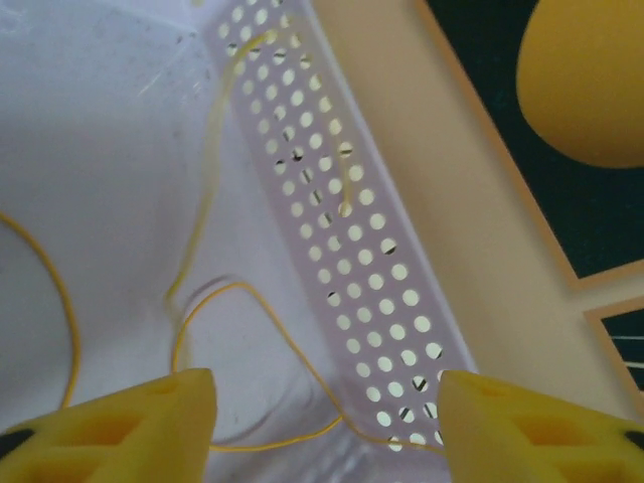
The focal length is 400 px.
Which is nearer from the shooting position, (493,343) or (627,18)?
(627,18)

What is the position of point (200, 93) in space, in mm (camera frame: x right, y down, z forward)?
(-75, -95, 249)

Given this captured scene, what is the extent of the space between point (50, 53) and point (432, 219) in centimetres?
34.2

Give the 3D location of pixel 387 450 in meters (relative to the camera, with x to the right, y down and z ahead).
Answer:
(0.038, 0.117, 0.224)

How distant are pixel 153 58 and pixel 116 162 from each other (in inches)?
3.24

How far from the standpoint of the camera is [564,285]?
1.221ft

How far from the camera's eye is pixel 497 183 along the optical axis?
37.9 cm

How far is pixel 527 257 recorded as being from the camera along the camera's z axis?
1.251 ft

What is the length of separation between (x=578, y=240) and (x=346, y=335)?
10.08 inches

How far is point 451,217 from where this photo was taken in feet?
1.338

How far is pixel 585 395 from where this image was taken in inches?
15.21

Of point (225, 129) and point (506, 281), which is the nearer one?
point (225, 129)

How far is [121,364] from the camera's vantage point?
0.509 ft

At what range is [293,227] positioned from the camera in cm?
24.8

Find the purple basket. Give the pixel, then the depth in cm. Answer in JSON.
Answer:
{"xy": [333, 201], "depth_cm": 23.3}

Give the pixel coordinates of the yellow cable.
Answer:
(209, 171)

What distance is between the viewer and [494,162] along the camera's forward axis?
376mm

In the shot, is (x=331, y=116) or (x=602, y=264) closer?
(x=331, y=116)

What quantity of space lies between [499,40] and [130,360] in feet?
1.240
